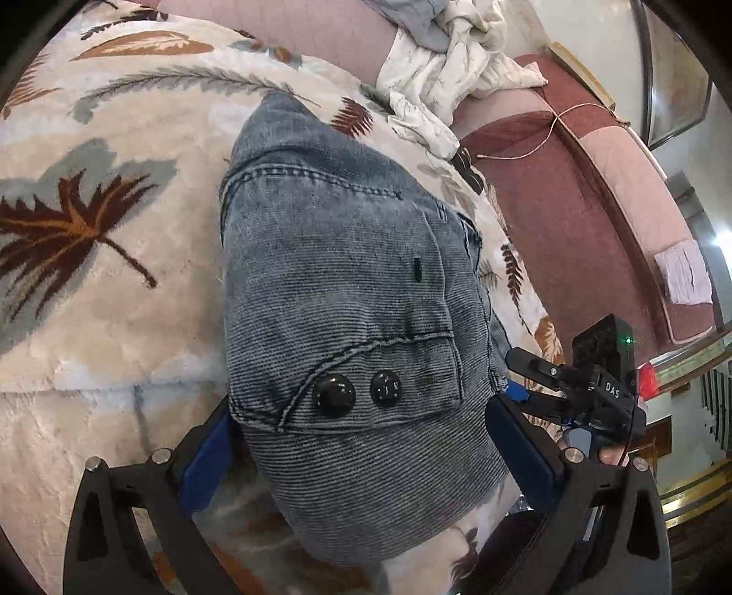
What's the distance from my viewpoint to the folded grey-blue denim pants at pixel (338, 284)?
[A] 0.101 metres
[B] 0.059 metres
[A]
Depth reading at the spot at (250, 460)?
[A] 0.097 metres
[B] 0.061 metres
[A]
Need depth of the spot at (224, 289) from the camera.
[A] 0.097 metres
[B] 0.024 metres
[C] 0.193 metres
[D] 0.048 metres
[A]
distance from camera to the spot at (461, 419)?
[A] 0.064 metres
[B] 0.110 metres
[B]
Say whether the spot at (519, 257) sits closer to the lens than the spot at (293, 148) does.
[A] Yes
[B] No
[B]
